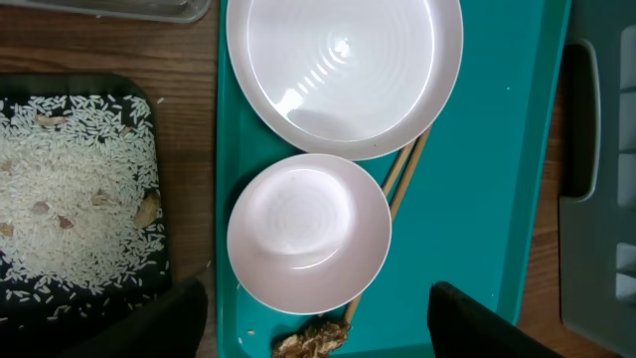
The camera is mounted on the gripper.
[INFO] the spot at pixel x=42, y=78 ↔ the spot at pixel x=586, y=248 distance (mm): 494
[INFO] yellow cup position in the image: Yellow cup not visible
[INFO] 3D distance between the spot at pixel x=543, y=250 and the white plate at x=342, y=69 (mm): 296
[INFO] pink bowl (x, y): x=309, y=234
